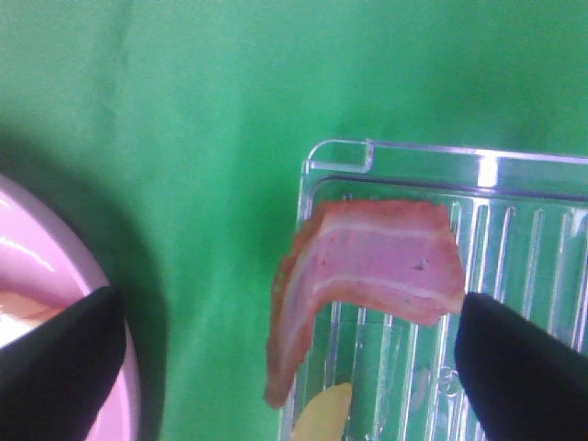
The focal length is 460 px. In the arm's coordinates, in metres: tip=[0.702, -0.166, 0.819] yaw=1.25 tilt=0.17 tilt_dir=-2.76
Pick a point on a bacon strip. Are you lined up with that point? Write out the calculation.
Bacon strip: pixel (368, 266)
Spot straight below the gripper: (300, 292)
Gap right in the image ~ 0.025 m
Gap up in the image ~ -0.011 m (as if seen from straight overhead; perspective puts the point's pixel above the landing spot)
Image right, in the arm's axes = (cos(yaw), sin(yaw)) = (cos(1.25), sin(1.25)) = (0.315, 0.949)
Image up, in the arm's axes = (-sin(yaw), cos(yaw)) = (-0.949, 0.315)
Move = gap right * image right + gap up * image up = 0.025 * (0.315, 0.949) + (-0.011) * (-0.949, 0.315) = (0.018, 0.020) m
New position = tip + move = (0.702, -0.166) + (0.018, 0.020) = (0.720, -0.146) m
Distance to move = sqrt(0.018**2 + 0.020**2) = 0.027 m
Lined up (within 0.02 m)? 0.027 >= 0.02, so no
